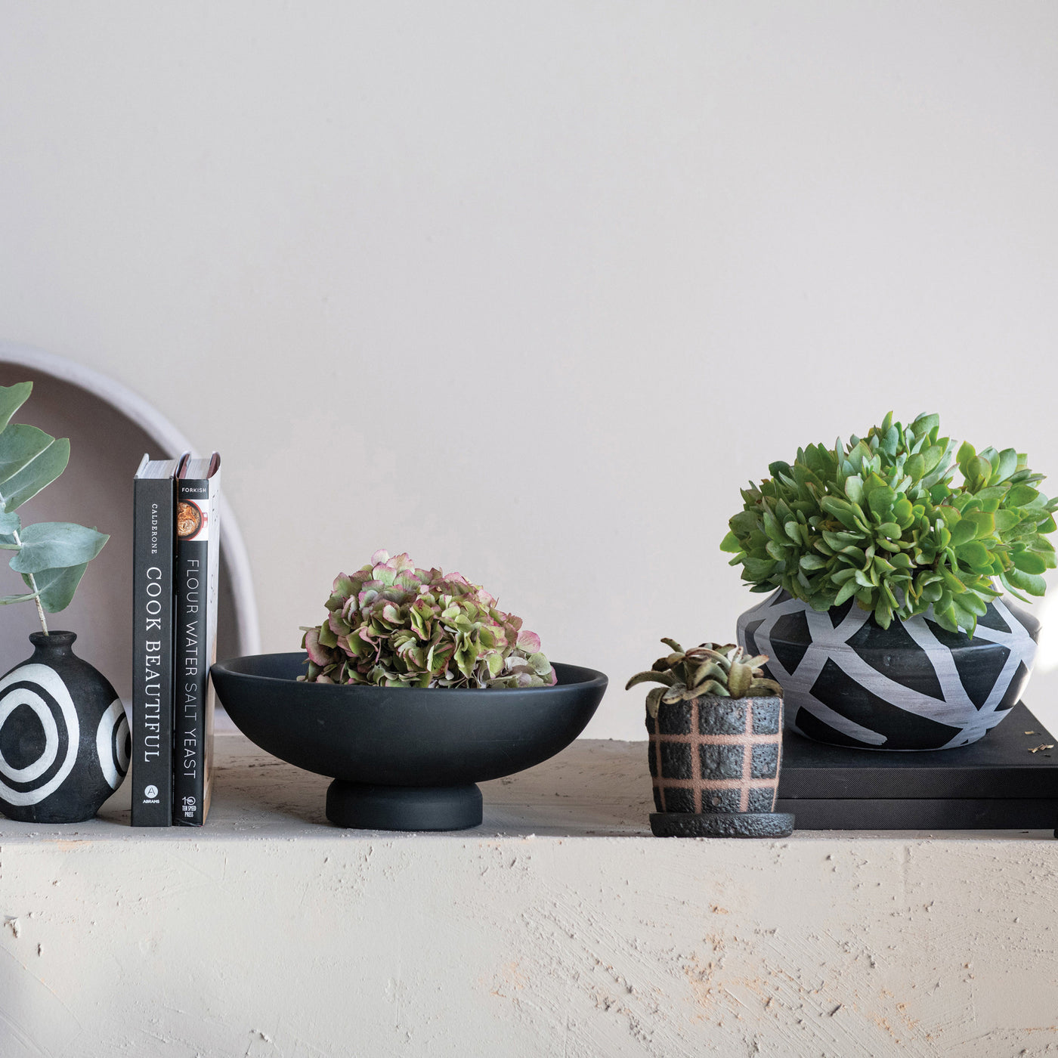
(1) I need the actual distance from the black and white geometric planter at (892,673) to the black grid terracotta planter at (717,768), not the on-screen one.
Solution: Between the black and white geometric planter at (892,673) and the black grid terracotta planter at (717,768), the distance is 6.4 in.
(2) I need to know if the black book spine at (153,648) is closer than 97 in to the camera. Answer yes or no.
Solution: yes
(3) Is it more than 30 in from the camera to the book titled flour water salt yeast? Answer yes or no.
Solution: yes
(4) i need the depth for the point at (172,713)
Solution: Looking through the camera, the point at (172,713) is about 46.9 in away.
